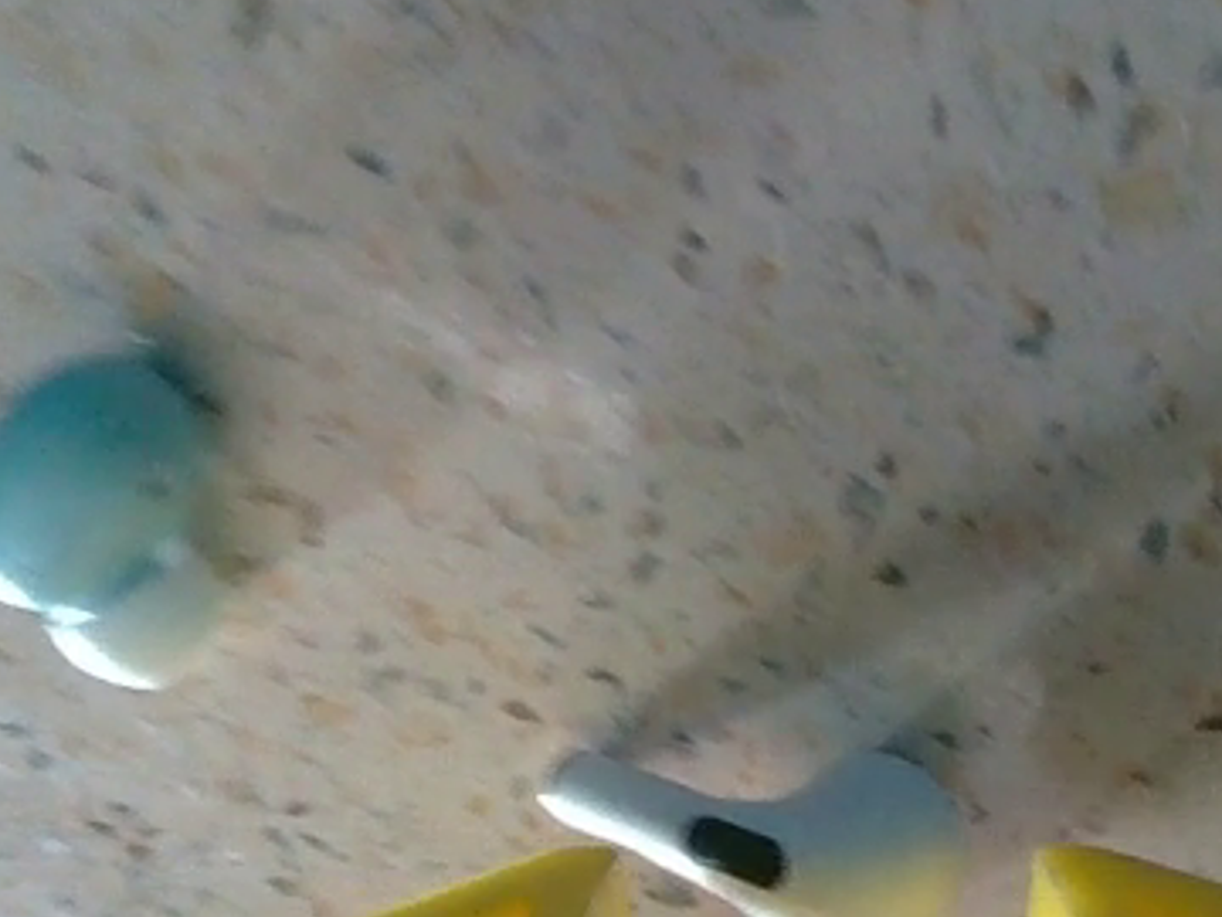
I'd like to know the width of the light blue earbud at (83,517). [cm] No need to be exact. About 2 cm.
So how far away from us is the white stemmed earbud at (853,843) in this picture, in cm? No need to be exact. About 10 cm.
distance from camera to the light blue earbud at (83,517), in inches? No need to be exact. About 4 in.
